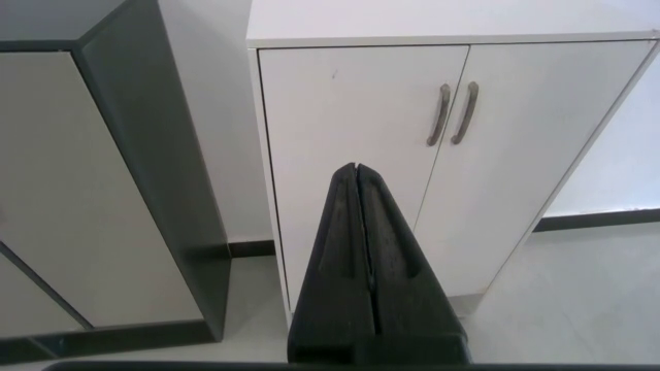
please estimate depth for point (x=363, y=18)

0.382 m

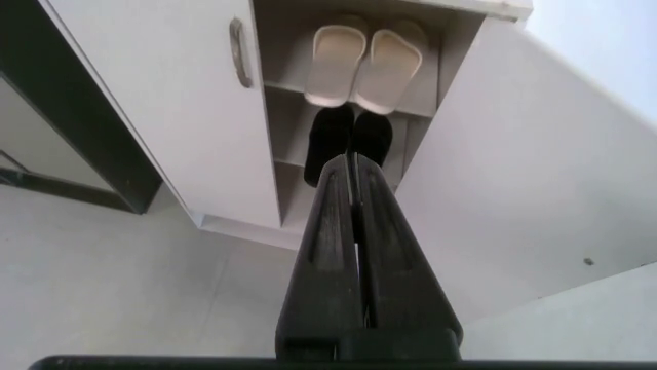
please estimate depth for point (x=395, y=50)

0.563 m

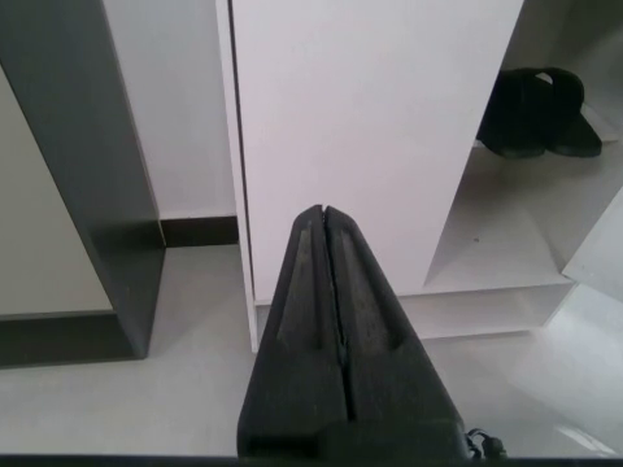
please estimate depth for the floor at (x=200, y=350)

0.628 m

